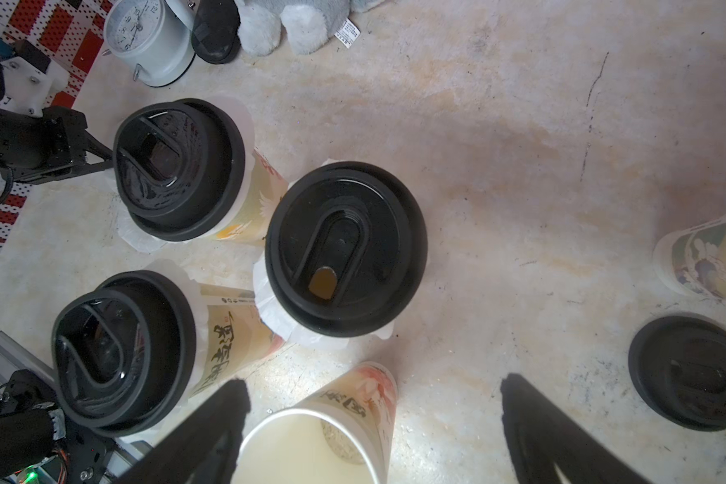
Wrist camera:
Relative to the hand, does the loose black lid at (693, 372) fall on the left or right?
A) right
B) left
A

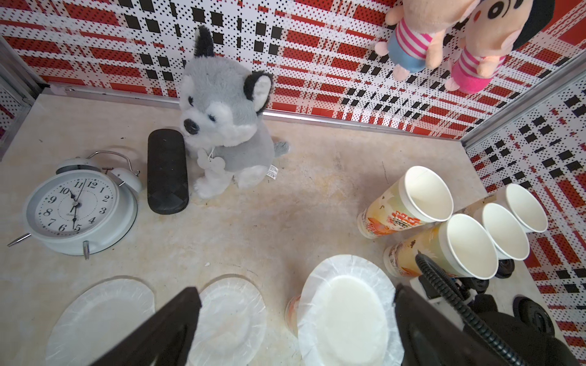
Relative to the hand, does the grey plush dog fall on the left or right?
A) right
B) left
B

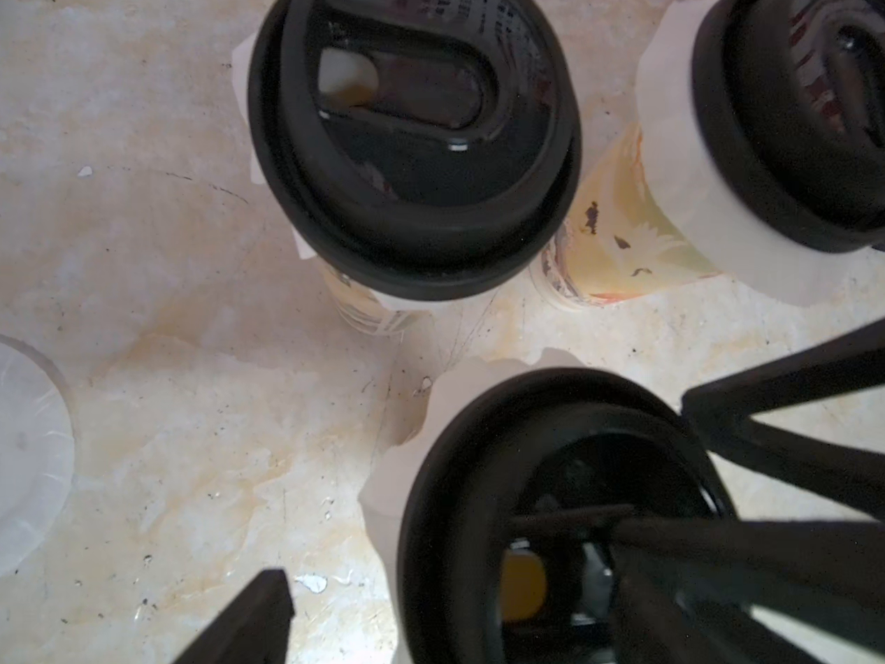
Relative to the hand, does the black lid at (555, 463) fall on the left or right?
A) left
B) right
B

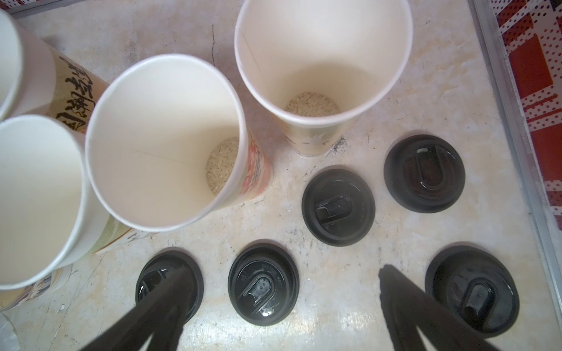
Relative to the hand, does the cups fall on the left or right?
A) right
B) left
B

